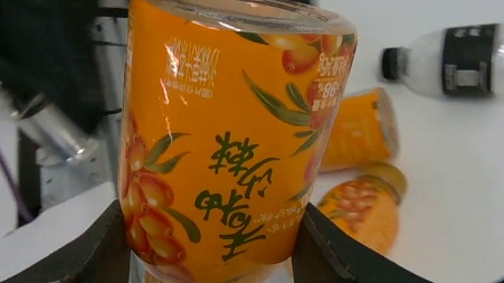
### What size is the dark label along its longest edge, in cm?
6.1

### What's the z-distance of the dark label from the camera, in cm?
38.2

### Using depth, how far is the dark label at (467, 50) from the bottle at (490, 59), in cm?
2.0

